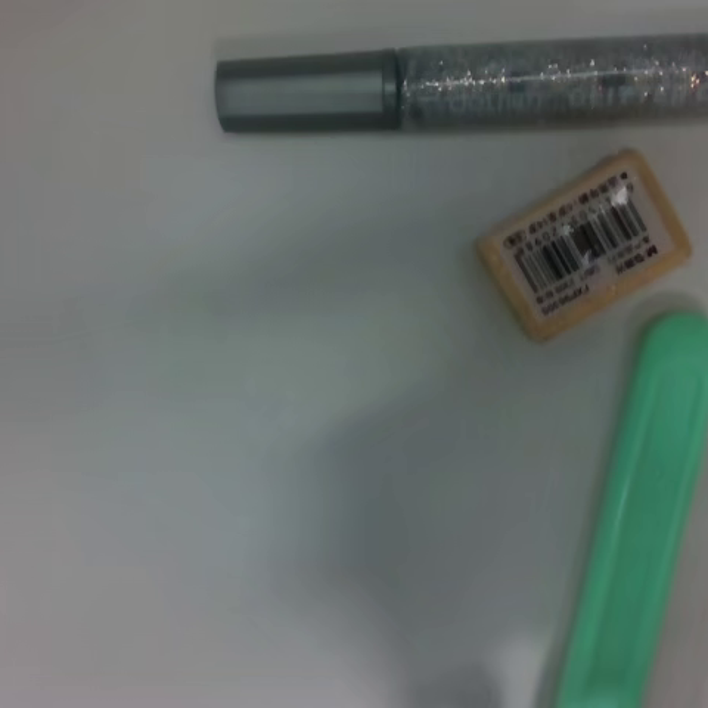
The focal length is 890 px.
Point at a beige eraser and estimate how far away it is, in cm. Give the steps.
Pixel: (605, 235)
Opposite edges: (506, 296), (666, 198)
Apparent span = sqrt((666 - 506)**2 + (296 - 198)**2) = 188 px
True span ~ 3.2 cm
Distance = focal length * true span / apparent span = 890 * 3.2 / 188 = 15.1 cm
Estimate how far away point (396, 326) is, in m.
0.17
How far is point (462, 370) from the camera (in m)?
0.17
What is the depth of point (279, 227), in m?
0.17
